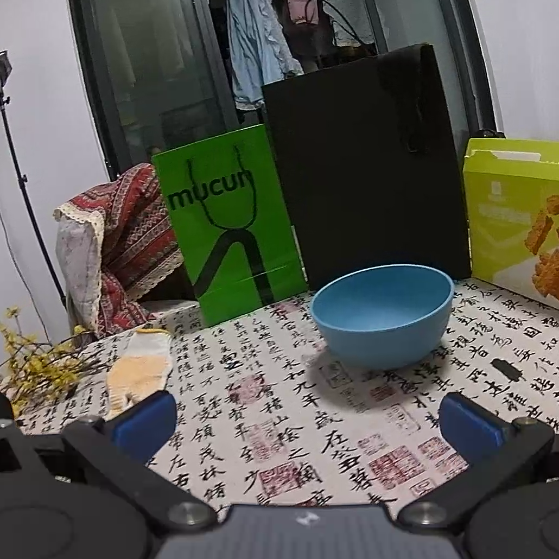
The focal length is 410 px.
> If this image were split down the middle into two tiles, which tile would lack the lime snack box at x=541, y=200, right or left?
left
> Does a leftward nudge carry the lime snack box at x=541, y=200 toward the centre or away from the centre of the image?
toward the centre
